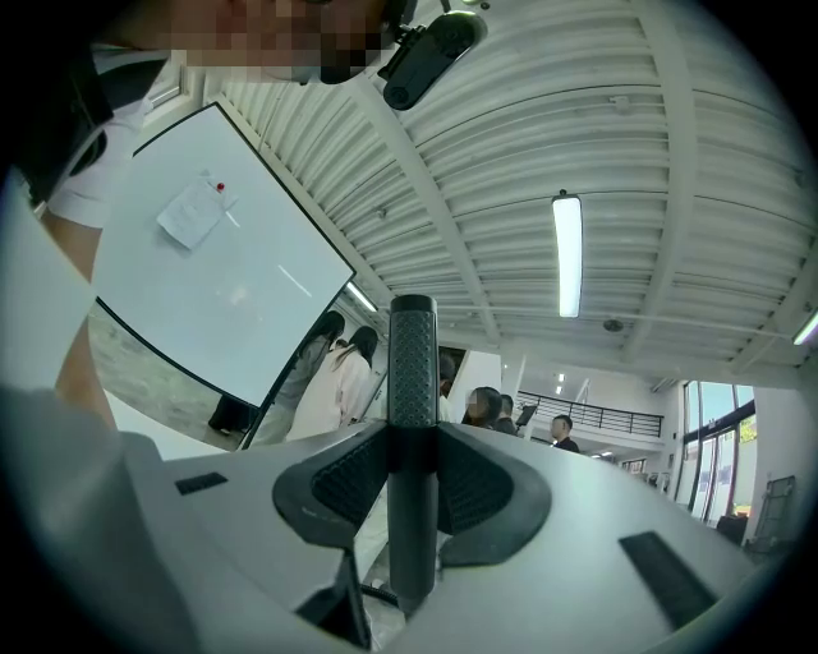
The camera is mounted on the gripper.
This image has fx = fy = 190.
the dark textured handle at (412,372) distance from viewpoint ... 10 cm
